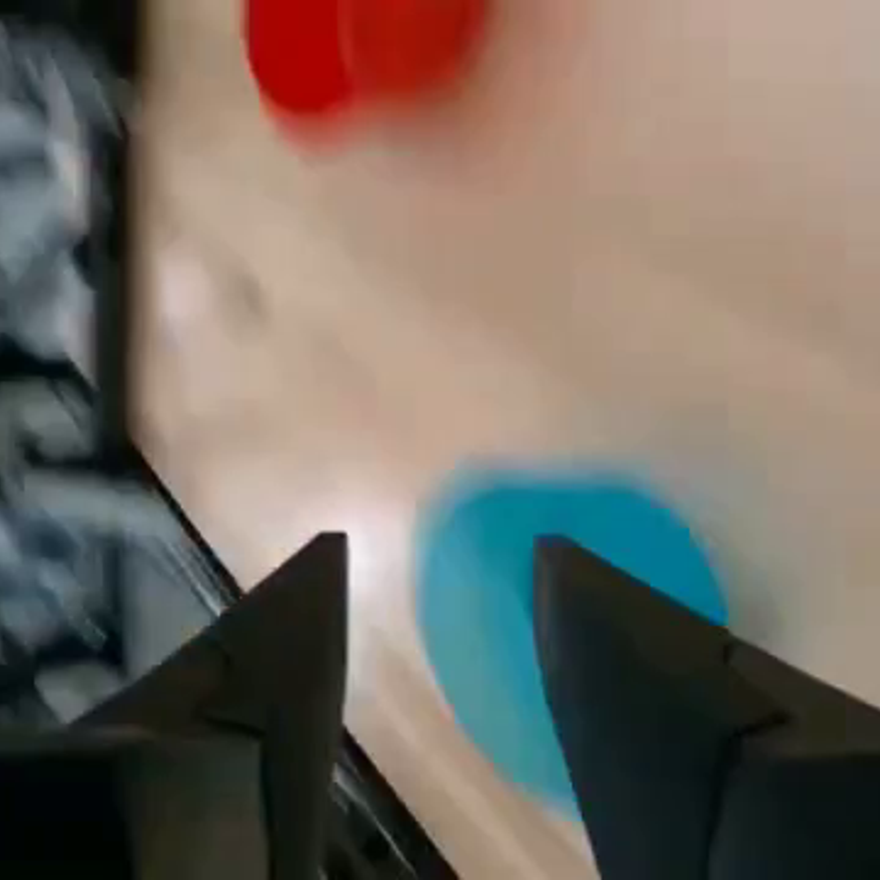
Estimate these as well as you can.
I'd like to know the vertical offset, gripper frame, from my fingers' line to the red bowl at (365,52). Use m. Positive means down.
-0.094
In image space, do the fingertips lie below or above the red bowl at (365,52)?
below
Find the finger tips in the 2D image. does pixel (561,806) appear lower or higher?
lower
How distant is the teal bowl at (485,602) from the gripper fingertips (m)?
0.204
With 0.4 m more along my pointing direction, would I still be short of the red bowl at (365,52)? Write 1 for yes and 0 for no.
0
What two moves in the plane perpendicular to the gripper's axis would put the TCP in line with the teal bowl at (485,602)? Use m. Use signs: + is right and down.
0.031, 0.110
